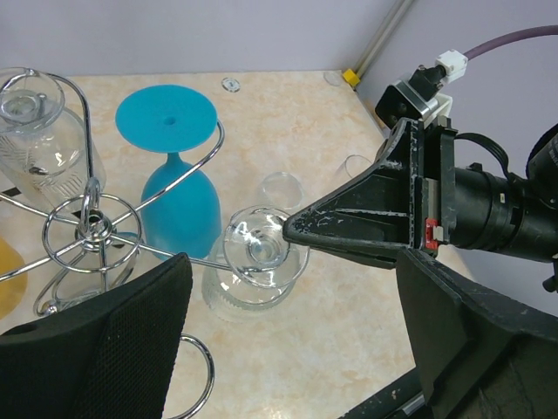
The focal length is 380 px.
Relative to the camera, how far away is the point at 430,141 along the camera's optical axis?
0.256 meters

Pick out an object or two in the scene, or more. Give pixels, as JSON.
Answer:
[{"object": "blue wine glass", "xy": [175, 196]}, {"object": "wine glass rack", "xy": [88, 229]}]

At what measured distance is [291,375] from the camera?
56.2 cm

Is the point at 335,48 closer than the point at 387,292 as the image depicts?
No

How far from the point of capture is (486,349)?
0.255ft

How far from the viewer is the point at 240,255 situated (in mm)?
251

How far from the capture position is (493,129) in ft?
2.482

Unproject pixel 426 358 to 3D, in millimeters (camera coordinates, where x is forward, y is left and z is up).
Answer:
(114, -46, -46)

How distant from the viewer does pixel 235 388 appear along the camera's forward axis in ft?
1.731

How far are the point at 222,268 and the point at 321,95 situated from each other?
0.751 metres

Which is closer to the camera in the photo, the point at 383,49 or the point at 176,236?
the point at 176,236

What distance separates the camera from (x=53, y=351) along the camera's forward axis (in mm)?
65

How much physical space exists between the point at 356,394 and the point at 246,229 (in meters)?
0.452

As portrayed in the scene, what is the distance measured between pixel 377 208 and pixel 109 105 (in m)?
0.604

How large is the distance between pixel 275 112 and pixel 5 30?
476mm

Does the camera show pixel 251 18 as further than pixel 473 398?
Yes

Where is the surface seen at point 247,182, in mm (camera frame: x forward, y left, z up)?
(711, 59, 51)

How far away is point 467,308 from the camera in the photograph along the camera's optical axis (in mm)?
86
